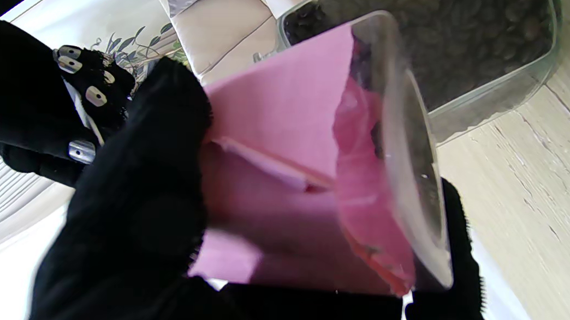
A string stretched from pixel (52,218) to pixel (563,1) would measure 829 millimetres.
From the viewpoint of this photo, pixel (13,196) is 694 millimetres away.
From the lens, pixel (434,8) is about 134 millimetres away.
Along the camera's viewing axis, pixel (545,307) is 338 millimetres out.
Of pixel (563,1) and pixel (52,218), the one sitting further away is pixel (52,218).
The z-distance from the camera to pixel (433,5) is 134 millimetres.
